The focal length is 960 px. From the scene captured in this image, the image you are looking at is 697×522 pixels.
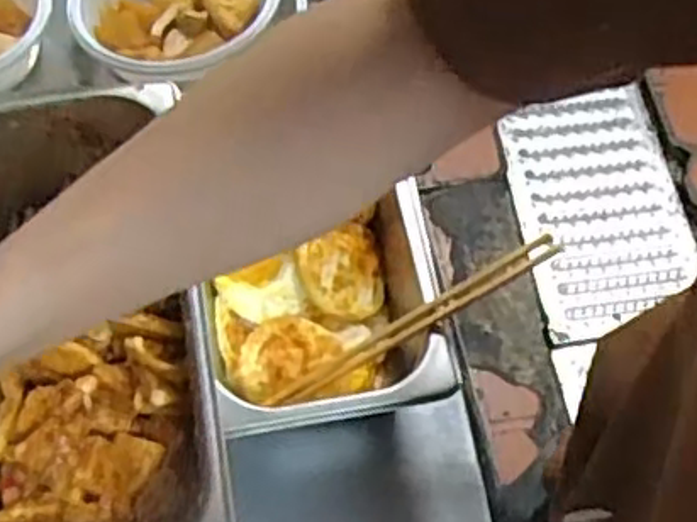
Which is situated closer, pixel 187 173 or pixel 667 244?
pixel 187 173

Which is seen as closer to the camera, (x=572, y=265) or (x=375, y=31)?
(x=375, y=31)

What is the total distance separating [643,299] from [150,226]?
1395 millimetres

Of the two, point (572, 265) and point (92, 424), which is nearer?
point (92, 424)

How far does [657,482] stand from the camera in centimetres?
34.5

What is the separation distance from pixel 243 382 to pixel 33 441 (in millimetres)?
137

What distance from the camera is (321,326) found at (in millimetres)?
651

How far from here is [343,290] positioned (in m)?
0.663

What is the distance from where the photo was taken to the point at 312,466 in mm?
654

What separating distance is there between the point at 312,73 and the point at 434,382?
0.288 meters

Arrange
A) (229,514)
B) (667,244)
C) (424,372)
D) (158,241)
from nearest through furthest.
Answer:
(158,241)
(229,514)
(424,372)
(667,244)

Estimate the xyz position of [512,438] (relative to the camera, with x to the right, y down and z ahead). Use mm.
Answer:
(246, 266, 1442)

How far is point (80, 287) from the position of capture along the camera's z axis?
368 mm

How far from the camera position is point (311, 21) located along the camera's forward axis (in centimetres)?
34.8

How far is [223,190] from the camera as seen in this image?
0.360 meters

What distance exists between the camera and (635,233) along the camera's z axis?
1679mm

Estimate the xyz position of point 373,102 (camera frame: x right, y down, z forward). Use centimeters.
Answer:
(0.9, -5.9, 35.6)

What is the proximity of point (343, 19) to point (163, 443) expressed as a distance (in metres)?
0.337

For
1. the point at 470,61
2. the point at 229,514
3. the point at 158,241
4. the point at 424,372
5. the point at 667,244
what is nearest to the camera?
the point at 470,61

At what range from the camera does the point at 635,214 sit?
1689 millimetres

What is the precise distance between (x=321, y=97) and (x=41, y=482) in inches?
13.63

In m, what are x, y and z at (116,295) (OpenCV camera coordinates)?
(-0.091, 0.014, 0.374)

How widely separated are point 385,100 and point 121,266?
0.393 feet
